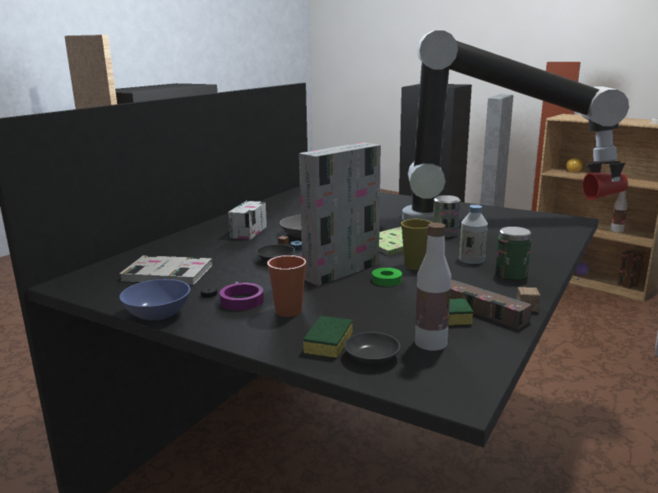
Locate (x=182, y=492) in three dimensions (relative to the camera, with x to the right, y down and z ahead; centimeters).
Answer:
(-42.2, 70.8, 169.2)

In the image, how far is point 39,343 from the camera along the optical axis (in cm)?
143.0

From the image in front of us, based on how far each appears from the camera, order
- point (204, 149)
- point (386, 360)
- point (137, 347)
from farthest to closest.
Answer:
1. point (204, 149)
2. point (137, 347)
3. point (386, 360)

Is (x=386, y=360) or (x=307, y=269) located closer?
(x=386, y=360)

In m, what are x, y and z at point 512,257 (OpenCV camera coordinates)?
(0.425, 0.026, 1.360)

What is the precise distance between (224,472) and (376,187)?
990 millimetres

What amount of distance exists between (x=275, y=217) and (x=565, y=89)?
95.0 centimetres

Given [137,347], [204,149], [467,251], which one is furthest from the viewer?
[204,149]

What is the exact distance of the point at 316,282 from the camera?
137.0 centimetres

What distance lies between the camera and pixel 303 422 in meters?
1.994

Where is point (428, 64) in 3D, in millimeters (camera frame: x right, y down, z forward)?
(281, -512, 1652)

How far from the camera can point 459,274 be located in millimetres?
1423

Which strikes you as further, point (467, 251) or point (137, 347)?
point (137, 347)

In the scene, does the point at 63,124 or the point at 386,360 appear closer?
the point at 386,360

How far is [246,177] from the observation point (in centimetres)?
202.5

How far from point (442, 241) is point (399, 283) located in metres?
0.360

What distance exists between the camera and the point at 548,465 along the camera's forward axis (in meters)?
1.777

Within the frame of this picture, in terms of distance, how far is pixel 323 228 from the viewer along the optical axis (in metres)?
1.336

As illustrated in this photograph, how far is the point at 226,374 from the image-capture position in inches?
82.79

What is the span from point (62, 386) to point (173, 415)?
0.464m

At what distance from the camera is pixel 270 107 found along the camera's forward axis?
6.823ft

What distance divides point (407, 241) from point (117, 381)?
91.2cm

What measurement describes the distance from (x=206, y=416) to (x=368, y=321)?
3.518 ft
